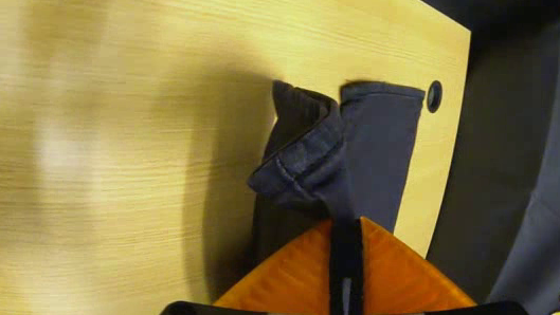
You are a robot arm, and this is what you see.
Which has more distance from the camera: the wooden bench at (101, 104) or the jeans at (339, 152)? wooden bench
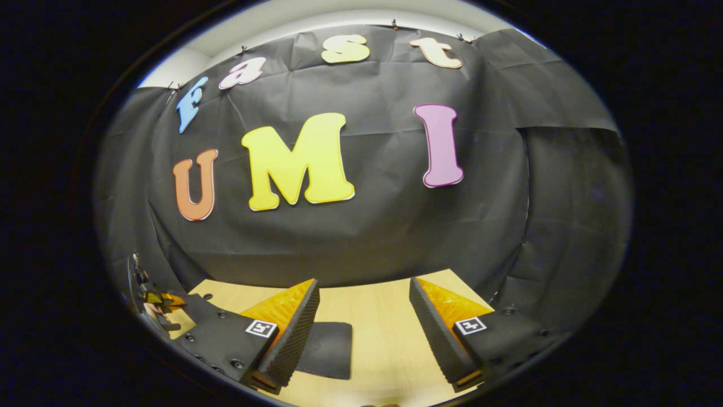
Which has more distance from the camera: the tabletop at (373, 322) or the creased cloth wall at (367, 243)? creased cloth wall
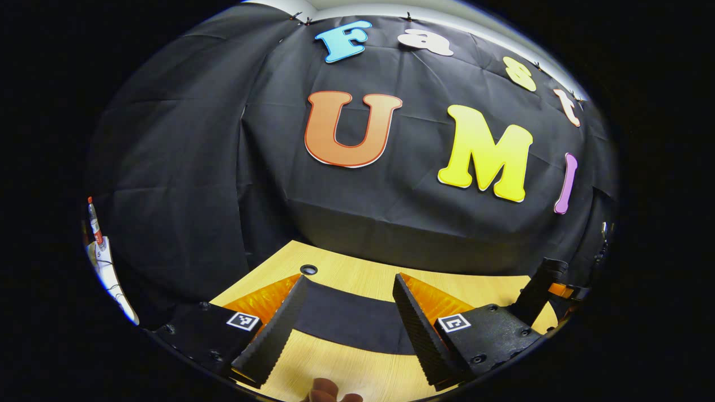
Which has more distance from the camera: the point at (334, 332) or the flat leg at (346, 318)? flat leg at (346, 318)
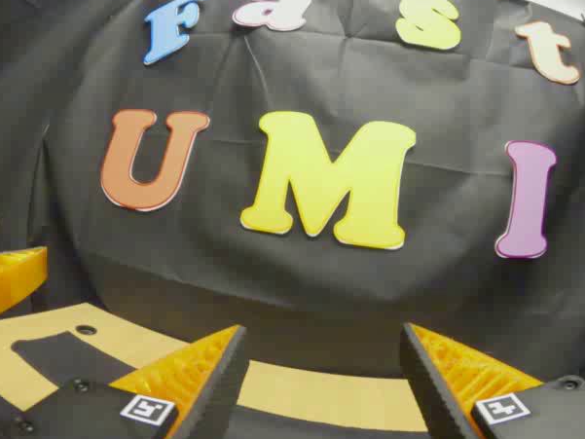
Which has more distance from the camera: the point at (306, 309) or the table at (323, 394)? point at (306, 309)
